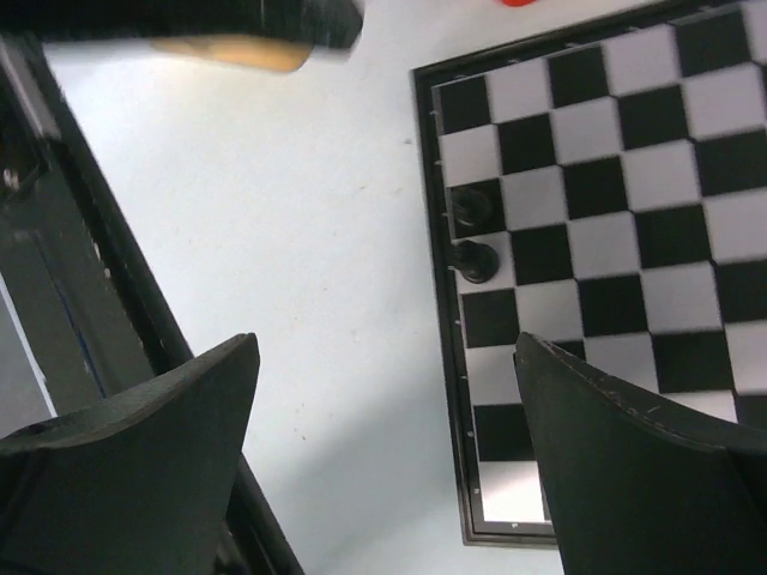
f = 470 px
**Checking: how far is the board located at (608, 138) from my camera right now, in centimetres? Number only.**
27.7

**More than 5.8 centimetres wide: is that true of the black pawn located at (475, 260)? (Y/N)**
N

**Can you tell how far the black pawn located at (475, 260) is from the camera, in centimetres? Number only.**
28.2

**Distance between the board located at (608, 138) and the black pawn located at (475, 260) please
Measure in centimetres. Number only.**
10.7

